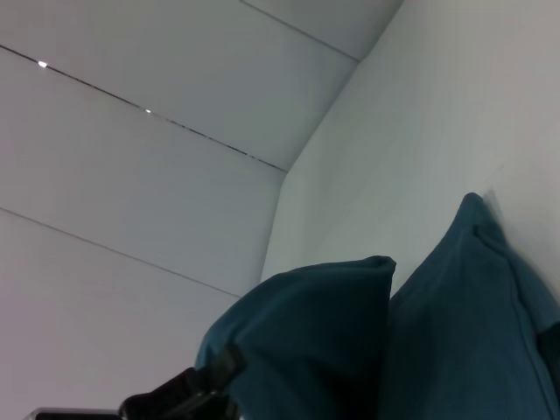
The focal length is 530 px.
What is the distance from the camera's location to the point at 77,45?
112.5 cm

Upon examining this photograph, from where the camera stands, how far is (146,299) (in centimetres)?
102.5

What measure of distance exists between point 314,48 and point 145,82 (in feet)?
1.260

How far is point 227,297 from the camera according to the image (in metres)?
1.104

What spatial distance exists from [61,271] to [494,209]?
2.660 ft

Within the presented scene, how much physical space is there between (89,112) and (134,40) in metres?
0.193

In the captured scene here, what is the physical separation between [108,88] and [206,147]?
0.816 feet

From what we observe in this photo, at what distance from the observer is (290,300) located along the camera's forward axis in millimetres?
391

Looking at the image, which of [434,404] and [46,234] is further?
[46,234]

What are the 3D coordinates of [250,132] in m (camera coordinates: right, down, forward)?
(-0.081, -0.186, 1.232)

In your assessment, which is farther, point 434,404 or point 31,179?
point 31,179

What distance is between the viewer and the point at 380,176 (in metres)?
0.712

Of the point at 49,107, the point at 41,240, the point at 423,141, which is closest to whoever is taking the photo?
the point at 423,141

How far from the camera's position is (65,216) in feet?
3.413

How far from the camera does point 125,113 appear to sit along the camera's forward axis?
47.42 inches

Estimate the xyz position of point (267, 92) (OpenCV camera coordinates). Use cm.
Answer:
(-3.9, -26.0, 114.6)

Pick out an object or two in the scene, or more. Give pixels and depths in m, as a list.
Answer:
- blue shirt (455, 342): 0.405 m
- pale wall (158, 175): 1.169 m

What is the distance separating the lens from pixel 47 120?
1126mm
